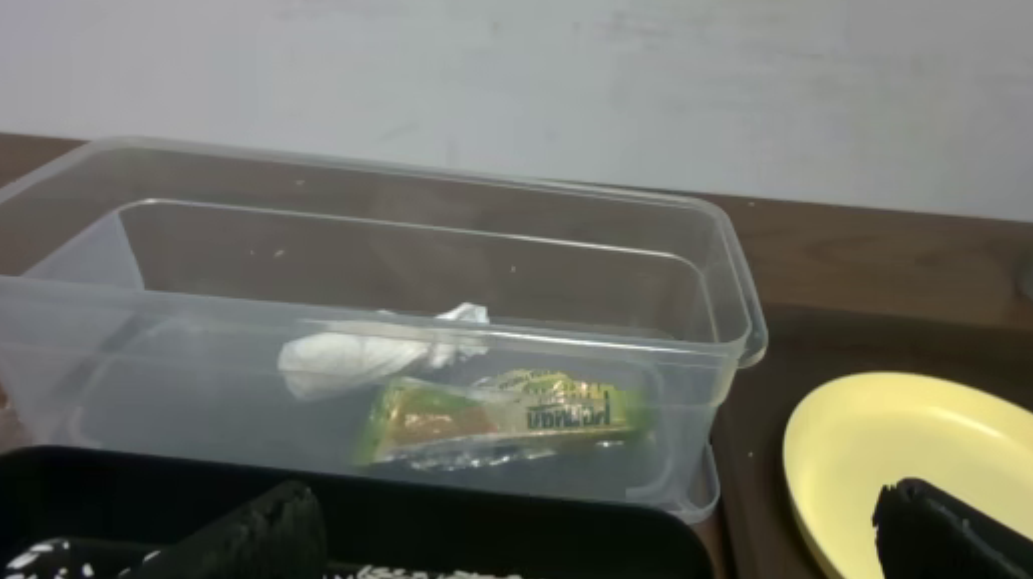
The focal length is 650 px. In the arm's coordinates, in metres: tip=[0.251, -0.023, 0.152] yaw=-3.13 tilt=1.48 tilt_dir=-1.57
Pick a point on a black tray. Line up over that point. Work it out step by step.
Black tray: pixel (47, 493)
Going straight down, the gripper lands: below the picture
Gap right in the picture ≈ -0.186 m
Gap up in the picture ≈ 0.100 m
Picture right, in the arm's axes = (cos(yaw), sin(yaw)) = (cos(-3.13), sin(-3.13)) = (-1.000, -0.012)
Picture up, in the arm's axes = (-sin(yaw), cos(yaw)) = (0.012, -1.000)
Move = gap right · picture right + gap up · picture up = -0.186 · (-1.000, -0.012) + 0.100 · (0.012, -1.000) = (0.187, -0.098) m
Goal = tip + move = (0.251, -0.023) + (0.187, -0.098) = (0.438, -0.121) m
Length of the move = √(0.187² + (-0.098)²) = 0.211 m
Lined up already (within 0.02 m)? 0.211 ≥ 0.02, so no
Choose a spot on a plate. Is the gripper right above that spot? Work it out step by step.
Plate: pixel (885, 427)
Going straight down, the gripper lands: below the picture
Gap right in the picture ≈ 0.181 m
Gap up in the picture ≈ 0.204 m
Picture right, in the arm's axes = (cos(yaw), sin(yaw)) = (cos(-3.13), sin(-3.13)) = (-1.000, -0.012)
Picture up, in the arm's axes = (-sin(yaw), cos(yaw)) = (0.012, -1.000)
Move = gap right · picture right + gap up · picture up = 0.181 · (-1.000, -0.012) + 0.204 · (0.012, -1.000) = (-0.179, -0.206) m
Goal = tip + move = (0.251, -0.023) + (-0.179, -0.206) = (0.072, -0.229) m
Length of the move = √((-0.179)² + (-0.206)²) = 0.273 m
Lined up (within 0.02 m)? 0.273 ≥ 0.02, so no
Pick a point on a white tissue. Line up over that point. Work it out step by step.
White tissue: pixel (333, 363)
Going straight down, the gripper lands: below the picture
Gap right in the picture ≈ -0.089 m
Gap up in the picture ≈ 0.134 m
Picture right, in the arm's axes = (cos(yaw), sin(yaw)) = (cos(-3.13), sin(-3.13)) = (-1.000, -0.012)
Picture up, in the arm's axes = (-sin(yaw), cos(yaw)) = (0.012, -1.000)
Move = gap right · picture right + gap up · picture up = -0.089 · (-1.000, -0.012) + 0.134 · (0.012, -1.000) = (0.091, -0.133) m
Goal = tip + move = (0.251, -0.023) + (0.091, -0.133) = (0.342, -0.156) m
Length of the move = √(0.091² + (-0.133)²) = 0.161 m
Lined up already (within 0.02 m)? 0.161 ≥ 0.02, so no
